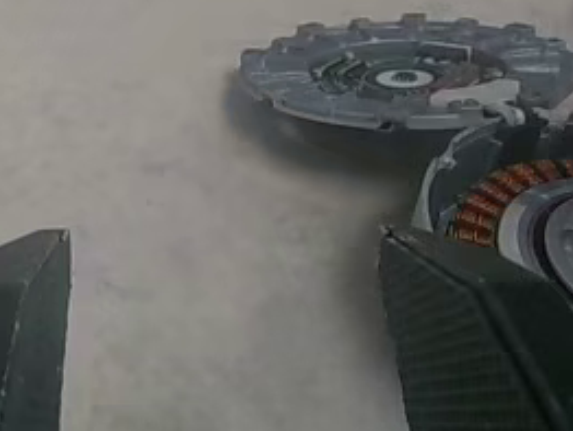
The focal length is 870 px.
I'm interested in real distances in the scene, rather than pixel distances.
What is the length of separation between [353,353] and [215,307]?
0.096ft

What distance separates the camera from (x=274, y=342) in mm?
179

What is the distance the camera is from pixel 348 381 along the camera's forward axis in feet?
0.573

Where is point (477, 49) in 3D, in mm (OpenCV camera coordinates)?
(51, -45, 244)

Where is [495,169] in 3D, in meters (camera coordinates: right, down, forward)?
(0.046, -0.011, 0.206)

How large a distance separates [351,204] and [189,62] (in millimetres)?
73

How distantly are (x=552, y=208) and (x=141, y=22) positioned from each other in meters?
0.141

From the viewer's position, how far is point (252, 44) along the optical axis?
0.266 m

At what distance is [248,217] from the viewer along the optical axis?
20.6 centimetres

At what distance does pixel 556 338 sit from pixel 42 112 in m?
0.178

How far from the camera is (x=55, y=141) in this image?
0.218 m

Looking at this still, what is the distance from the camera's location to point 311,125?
239 millimetres

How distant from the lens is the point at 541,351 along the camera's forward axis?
7.5 cm

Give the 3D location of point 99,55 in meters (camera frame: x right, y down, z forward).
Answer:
(-0.056, -0.048, 0.253)

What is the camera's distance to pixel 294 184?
0.715ft

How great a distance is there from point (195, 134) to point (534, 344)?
0.533ft

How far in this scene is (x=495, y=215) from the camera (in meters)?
0.190

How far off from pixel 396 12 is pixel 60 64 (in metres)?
0.114
